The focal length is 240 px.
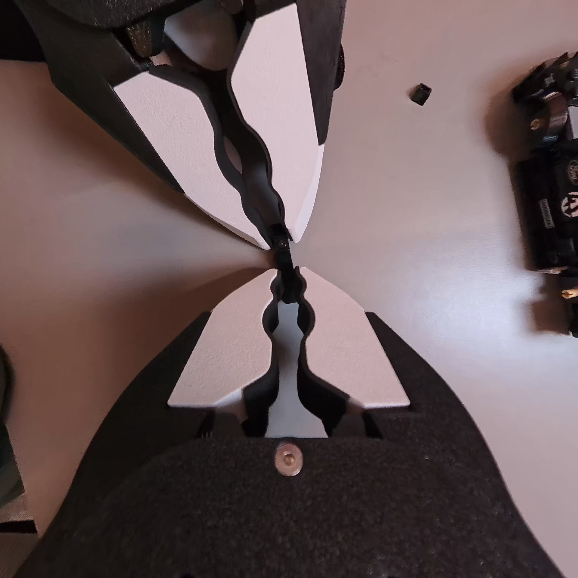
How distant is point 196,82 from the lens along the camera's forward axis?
92mm

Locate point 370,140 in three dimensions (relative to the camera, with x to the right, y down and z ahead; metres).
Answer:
(0.049, -0.090, 0.146)

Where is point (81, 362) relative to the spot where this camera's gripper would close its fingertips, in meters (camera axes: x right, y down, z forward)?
(-0.142, 0.059, 0.022)

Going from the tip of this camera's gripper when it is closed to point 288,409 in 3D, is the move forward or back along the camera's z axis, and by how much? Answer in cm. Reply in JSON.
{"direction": "forward", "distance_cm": 1.9}

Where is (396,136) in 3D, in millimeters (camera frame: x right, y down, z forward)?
(65, -91, 145)

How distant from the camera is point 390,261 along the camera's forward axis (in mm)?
152

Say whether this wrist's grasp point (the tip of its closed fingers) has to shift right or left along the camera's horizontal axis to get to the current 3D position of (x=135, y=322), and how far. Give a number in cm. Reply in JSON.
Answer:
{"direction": "left", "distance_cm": 10.2}

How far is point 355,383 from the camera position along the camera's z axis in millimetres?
68

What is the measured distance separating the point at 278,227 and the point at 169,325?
0.319 ft

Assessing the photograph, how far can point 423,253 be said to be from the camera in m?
0.15

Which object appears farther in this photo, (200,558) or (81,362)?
(81,362)

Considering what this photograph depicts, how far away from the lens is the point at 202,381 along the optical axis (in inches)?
2.73

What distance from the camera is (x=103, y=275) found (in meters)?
0.16

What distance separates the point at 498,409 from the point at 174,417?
0.647 ft

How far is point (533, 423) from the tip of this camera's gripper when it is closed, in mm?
186

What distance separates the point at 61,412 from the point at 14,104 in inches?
8.03

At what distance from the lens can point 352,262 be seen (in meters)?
0.15

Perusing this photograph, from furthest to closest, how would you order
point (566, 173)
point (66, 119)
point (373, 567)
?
point (66, 119) → point (566, 173) → point (373, 567)

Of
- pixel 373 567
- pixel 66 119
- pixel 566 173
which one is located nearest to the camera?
pixel 373 567

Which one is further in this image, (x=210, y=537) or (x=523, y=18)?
(x=523, y=18)

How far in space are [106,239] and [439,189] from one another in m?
0.21

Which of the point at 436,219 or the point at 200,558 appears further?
the point at 436,219

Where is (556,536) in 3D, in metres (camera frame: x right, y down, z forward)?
(0.182, 0.168, 0.164)

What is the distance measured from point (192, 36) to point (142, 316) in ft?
0.48

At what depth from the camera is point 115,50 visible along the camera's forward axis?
77 millimetres

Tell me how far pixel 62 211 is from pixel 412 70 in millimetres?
233

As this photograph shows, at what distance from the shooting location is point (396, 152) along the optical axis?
0.15 meters
